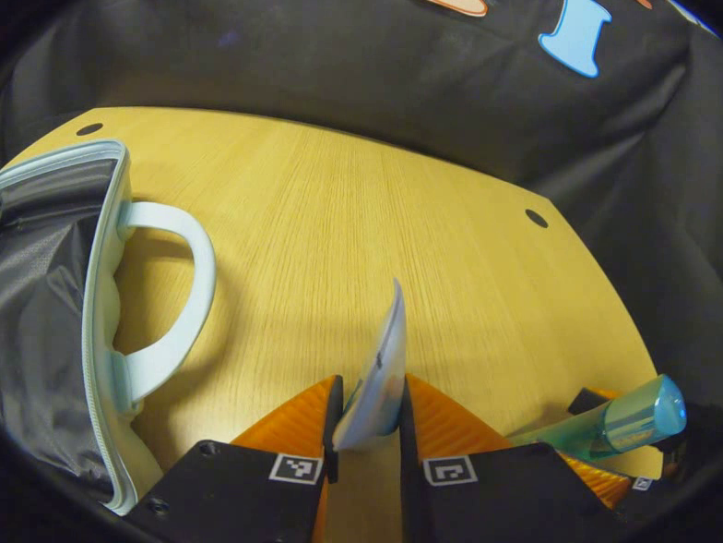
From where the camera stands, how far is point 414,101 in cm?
40.8

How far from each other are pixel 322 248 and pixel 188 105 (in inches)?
17.87

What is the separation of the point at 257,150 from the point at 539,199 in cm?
57.8

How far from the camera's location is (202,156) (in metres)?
0.30

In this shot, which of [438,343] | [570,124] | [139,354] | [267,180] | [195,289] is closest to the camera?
[139,354]

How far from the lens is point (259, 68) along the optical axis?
0.35m

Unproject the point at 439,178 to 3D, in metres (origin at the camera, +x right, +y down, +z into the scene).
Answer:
(0.124, -0.169, 0.440)

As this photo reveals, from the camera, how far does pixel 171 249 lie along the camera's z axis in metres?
0.20

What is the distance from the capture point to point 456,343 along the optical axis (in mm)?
220

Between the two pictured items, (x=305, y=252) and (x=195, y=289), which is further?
(x=305, y=252)

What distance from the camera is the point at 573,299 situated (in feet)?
1.04

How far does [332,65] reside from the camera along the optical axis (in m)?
0.35

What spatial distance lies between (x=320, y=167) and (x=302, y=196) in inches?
3.23

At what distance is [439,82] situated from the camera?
0.38m

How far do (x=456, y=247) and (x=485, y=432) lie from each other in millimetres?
261

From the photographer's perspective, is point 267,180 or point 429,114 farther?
point 429,114

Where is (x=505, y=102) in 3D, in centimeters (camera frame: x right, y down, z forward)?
(25.2, -33.7, 39.5)

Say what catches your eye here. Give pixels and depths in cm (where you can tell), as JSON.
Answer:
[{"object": "flat pale tube", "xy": [378, 374], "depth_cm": 10.1}, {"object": "wooden table", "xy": [340, 226], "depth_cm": 28.2}, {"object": "open suitcase", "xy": [54, 310]}]
